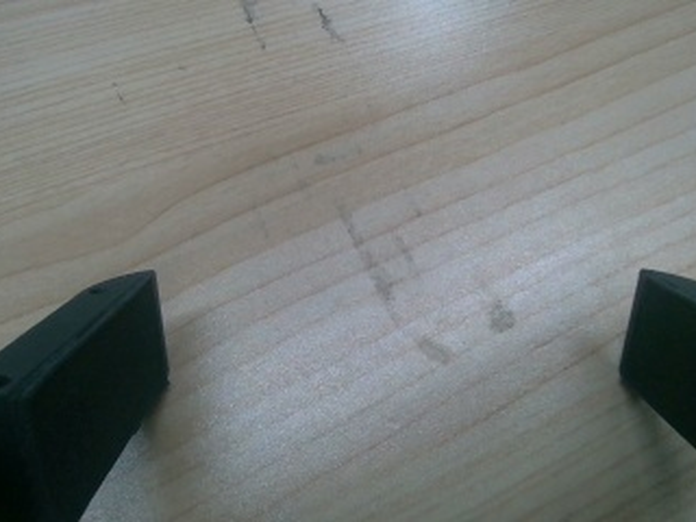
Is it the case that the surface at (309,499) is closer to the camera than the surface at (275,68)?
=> Yes
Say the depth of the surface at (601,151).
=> 0.129 meters
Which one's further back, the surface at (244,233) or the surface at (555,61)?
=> The surface at (555,61)
